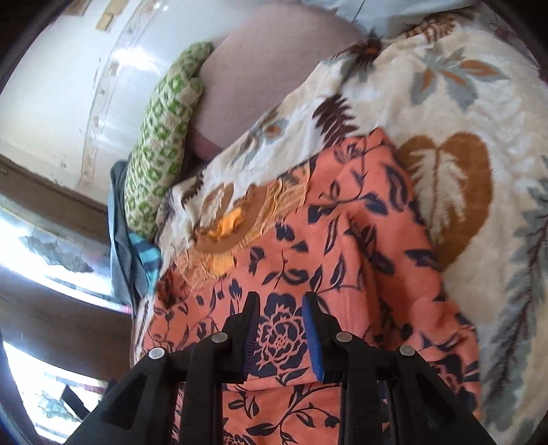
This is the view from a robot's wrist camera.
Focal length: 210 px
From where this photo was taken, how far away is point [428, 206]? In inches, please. approximately 5.3 in
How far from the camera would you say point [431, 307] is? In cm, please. approximately 9.6 cm
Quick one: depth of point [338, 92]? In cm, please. approximately 23.0 cm
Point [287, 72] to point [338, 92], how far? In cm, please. approximately 17.3 cm
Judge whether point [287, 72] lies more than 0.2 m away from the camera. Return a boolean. true
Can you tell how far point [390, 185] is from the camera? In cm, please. approximately 13.7 cm
